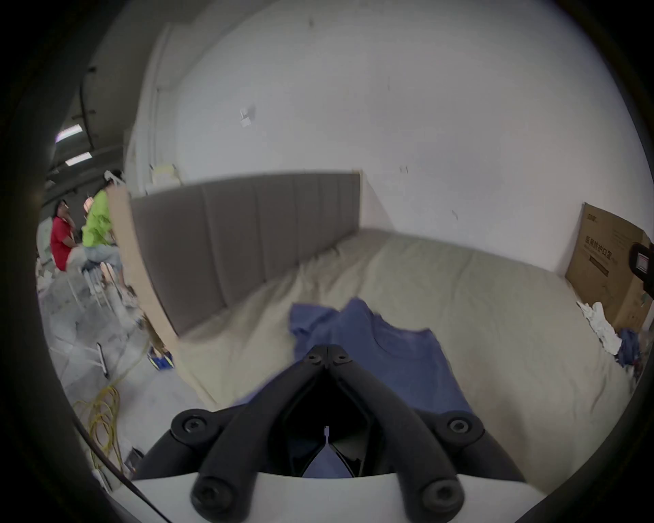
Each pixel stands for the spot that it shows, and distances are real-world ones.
distance the point at (x=201, y=187) to the point at (x=254, y=353): 15.2 inches
sensor-to-point at (x=274, y=220) distance: 22.8 inches
foreground pick, the point at (x=201, y=187) vs the point at (x=286, y=389): the point at (x=286, y=389)
larger camera distance the point at (x=223, y=249) or the point at (x=254, y=353): the point at (x=223, y=249)
nearer the camera, the point at (x=237, y=316) or the point at (x=268, y=343): the point at (x=268, y=343)
measured distance the point at (x=286, y=389) to the point at (x=274, y=220): 22.2 inches
